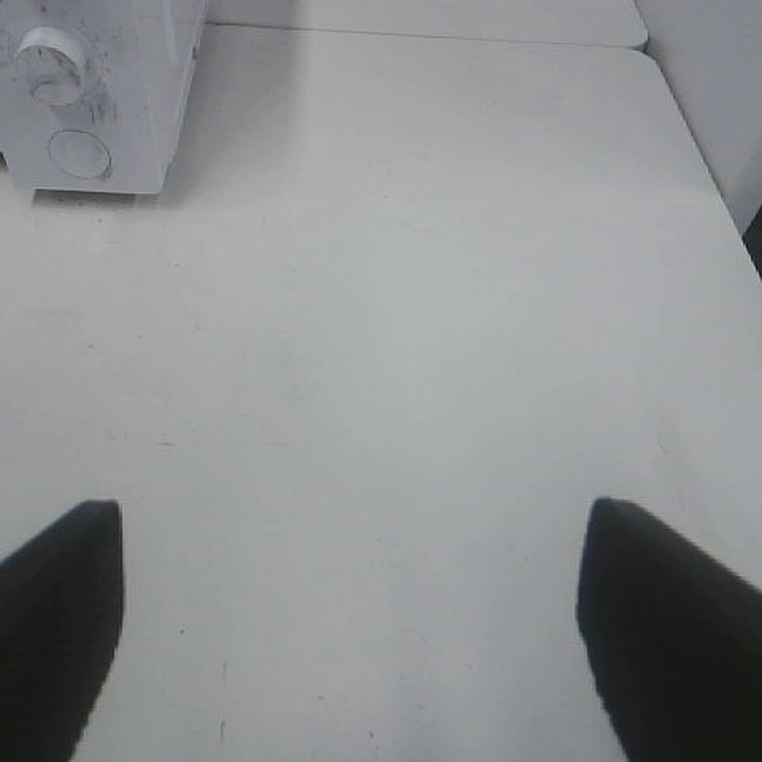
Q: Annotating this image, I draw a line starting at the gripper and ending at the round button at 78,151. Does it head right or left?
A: left
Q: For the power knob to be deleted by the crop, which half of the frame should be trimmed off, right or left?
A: left
